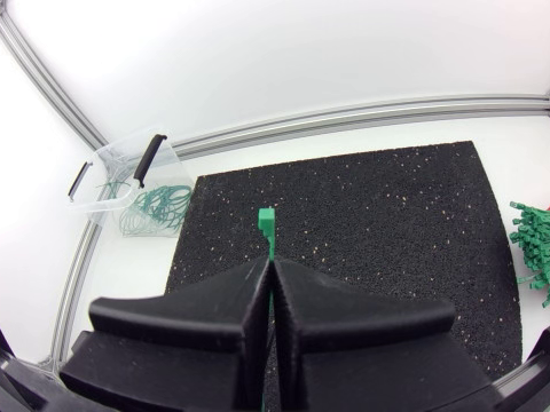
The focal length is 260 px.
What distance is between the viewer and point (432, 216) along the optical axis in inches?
14.03

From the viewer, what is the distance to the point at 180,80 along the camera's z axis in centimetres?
51.4

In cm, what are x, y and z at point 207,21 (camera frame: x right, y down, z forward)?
(-12.7, -34.8, 39.0)

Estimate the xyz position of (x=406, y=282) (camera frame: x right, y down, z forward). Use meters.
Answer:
(0.184, 0.109, 0.323)

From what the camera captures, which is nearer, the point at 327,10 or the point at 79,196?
the point at 327,10

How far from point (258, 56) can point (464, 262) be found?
515 millimetres

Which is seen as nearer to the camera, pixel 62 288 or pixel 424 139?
pixel 424 139

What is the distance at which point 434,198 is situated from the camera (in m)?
0.37

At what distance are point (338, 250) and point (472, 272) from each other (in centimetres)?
21.4

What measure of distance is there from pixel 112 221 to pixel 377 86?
648mm

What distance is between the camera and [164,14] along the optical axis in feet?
1.22

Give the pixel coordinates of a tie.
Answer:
[266, 223]

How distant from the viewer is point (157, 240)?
0.55 meters

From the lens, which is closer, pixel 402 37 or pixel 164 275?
pixel 402 37

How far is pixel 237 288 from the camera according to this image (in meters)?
0.07

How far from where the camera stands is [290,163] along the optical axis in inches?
20.37

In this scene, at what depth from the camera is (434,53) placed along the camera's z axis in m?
0.38

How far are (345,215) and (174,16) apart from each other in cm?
49.2
